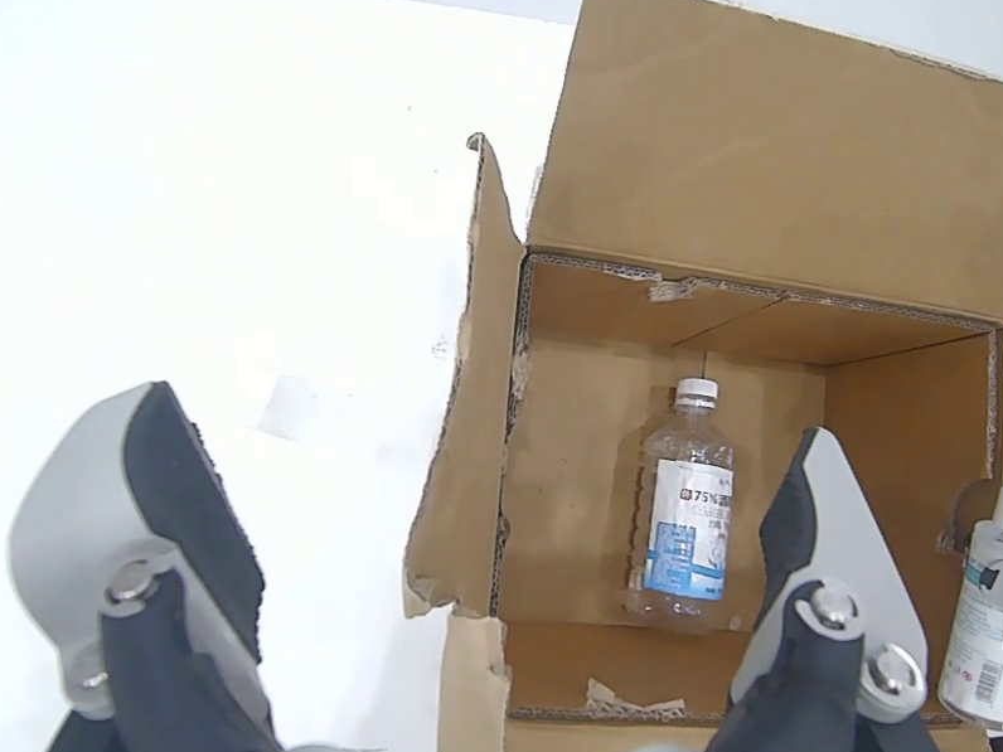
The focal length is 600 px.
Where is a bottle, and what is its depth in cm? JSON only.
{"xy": [687, 465], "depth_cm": 42.0}
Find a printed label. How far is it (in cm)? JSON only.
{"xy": [687, 552], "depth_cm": 40.9}
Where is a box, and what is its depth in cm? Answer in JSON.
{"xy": [822, 224], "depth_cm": 30.1}
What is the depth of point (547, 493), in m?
0.46
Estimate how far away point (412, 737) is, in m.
0.43
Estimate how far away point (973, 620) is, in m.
0.28
